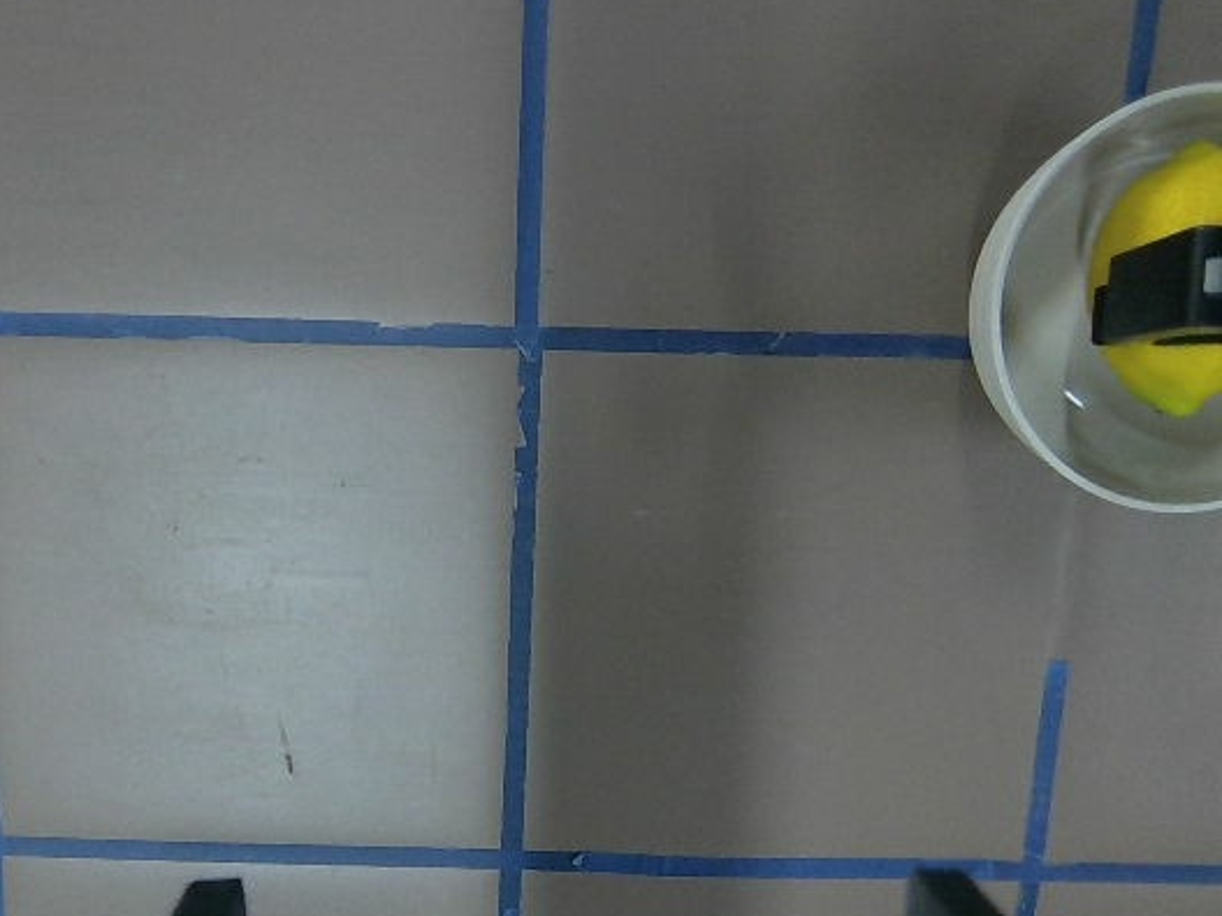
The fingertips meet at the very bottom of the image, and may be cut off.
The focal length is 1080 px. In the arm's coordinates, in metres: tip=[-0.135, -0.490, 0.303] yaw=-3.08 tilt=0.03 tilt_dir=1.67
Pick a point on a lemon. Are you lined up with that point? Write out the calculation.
Lemon: pixel (1179, 198)
Where the gripper would land: (518, 539)
Offset right in the picture ≈ 0.240 m
Offset up in the picture ≈ 0.129 m
Picture right, in the arm's axes = (cos(yaw), sin(yaw)) = (cos(-3.08), sin(-3.08)) = (-0.998, -0.062)
Picture up, in the arm's axes = (-sin(yaw), cos(yaw)) = (0.062, -0.998)
Move = offset right × picture right + offset up × picture up = 0.240 × (-0.998, -0.062) + 0.129 × (0.062, -0.998) = (-0.232, -0.144) m
Goal = tip + move = (-0.135, -0.490) + (-0.232, -0.144) = (-0.367, -0.634) m
Length of the move = √((-0.232)² + (-0.144)²) = 0.273 m
Lined up (within 0.02 m)? 0.273 ≥ 0.02, so no
